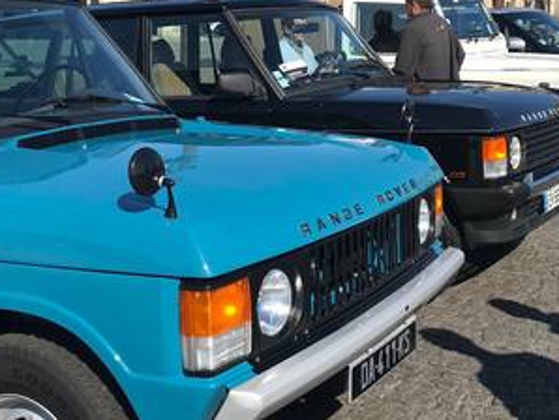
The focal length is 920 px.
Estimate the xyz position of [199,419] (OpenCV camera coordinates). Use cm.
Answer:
(-24, 63, 285)

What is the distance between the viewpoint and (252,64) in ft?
20.1

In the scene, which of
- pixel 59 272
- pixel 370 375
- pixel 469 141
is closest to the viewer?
pixel 59 272

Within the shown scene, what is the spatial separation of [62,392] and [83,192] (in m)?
0.64

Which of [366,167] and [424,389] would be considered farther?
[424,389]

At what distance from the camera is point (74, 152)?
3.67 meters

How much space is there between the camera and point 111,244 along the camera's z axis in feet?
9.37

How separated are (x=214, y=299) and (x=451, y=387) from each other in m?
2.38

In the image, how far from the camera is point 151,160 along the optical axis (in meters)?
2.91

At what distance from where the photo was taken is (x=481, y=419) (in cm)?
443

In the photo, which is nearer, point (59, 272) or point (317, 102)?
point (59, 272)

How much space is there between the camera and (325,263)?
131 inches

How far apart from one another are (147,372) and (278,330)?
465 millimetres

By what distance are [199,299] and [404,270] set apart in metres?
1.37

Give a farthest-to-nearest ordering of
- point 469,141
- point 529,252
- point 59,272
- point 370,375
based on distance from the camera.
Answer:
1. point 529,252
2. point 469,141
3. point 370,375
4. point 59,272

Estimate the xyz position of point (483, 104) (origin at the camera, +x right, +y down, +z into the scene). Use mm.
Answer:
(1345, -698, 5973)

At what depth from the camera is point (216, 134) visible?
433cm

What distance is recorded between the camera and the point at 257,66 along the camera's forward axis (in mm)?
6112

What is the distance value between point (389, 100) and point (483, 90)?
93 cm

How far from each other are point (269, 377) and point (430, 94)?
3.71m

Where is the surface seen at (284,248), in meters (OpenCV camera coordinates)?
(0.02, 0.12, 3.01)

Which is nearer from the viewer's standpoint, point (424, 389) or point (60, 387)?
point (60, 387)

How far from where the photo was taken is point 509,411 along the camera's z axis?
451 cm
